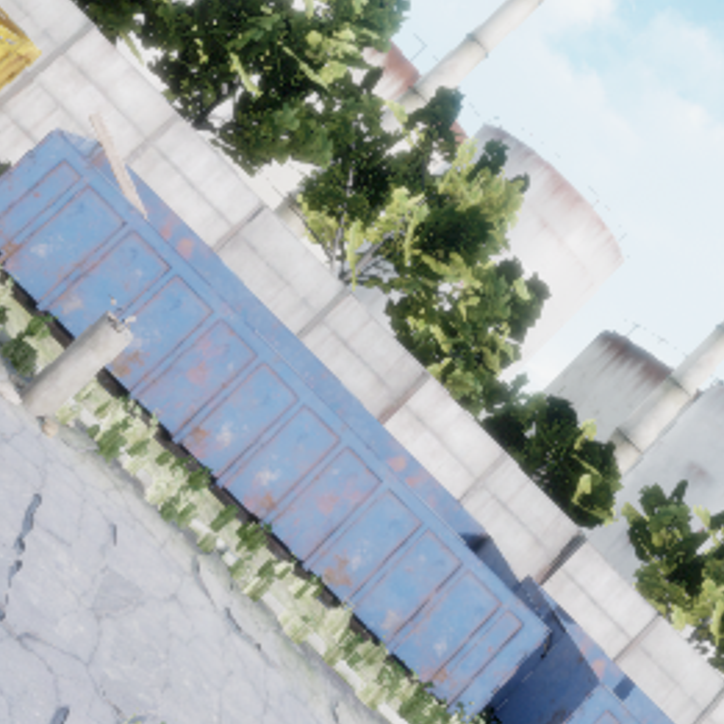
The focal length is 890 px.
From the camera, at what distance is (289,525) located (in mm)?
15614

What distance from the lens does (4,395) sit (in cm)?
1162

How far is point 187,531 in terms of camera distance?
13.4 meters

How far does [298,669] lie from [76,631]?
447 centimetres

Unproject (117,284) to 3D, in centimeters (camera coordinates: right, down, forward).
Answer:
(-383, -138, 1460)

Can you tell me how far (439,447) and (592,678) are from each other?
288 inches

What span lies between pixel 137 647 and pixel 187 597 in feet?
6.39

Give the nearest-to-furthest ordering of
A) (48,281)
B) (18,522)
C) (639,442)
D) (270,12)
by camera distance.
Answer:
(18,522), (48,281), (270,12), (639,442)

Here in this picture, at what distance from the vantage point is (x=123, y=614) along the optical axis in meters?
10.2

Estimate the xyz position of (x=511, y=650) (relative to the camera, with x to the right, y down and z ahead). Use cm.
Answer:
(263, 465, 1635)

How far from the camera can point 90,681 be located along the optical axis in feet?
28.9

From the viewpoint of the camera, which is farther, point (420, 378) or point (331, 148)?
point (331, 148)

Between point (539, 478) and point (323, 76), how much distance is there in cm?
1415

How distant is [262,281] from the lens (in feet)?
71.1

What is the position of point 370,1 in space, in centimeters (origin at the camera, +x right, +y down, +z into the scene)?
(21, -995, 2300)

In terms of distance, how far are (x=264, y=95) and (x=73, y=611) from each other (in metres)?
16.6

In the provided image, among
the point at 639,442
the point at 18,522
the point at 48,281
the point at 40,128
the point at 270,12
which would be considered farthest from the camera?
the point at 639,442

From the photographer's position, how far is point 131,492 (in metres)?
12.8

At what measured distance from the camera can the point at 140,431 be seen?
14058 millimetres

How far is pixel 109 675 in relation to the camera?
9115mm

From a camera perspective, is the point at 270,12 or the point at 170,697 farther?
the point at 270,12

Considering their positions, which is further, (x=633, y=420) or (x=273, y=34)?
(x=633, y=420)

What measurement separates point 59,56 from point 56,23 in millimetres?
779
